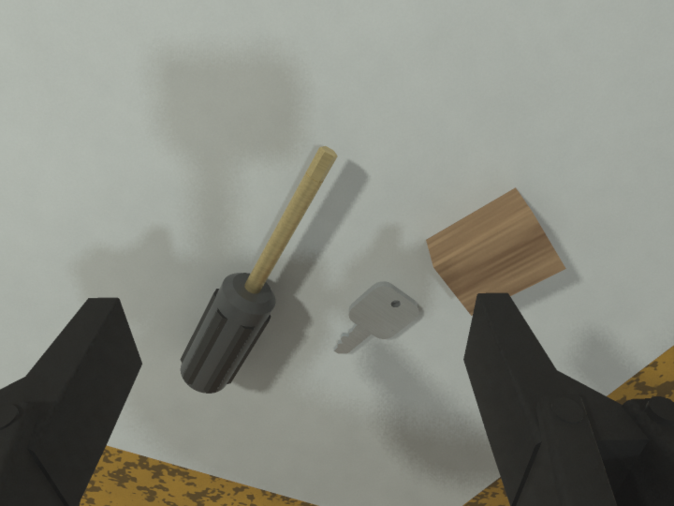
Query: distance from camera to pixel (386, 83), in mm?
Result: The photo places pixel (386, 83) at a depth of 146 millimetres.
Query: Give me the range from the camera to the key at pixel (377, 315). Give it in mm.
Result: Looking through the camera, the key at pixel (377, 315) is about 196 millimetres away.
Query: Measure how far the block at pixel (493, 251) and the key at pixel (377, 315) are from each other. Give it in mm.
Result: The block at pixel (493, 251) and the key at pixel (377, 315) sit about 58 millimetres from each other.
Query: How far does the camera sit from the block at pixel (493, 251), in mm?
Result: From where the picture was taken, the block at pixel (493, 251) is about 160 millimetres away.
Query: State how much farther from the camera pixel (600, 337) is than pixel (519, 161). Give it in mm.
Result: Taking pixel (519, 161) as the reference, pixel (600, 337) is farther away by 46 millimetres.
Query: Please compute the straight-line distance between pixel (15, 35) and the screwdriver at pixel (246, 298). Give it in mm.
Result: Straight-line distance, pixel (15, 35) to the screwdriver at pixel (246, 298): 109 millimetres.
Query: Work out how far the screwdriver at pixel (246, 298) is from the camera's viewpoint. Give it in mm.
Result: The depth of the screwdriver at pixel (246, 298) is 172 millimetres.
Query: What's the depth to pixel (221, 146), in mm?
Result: Pixel (221, 146) sits 159 millimetres from the camera.
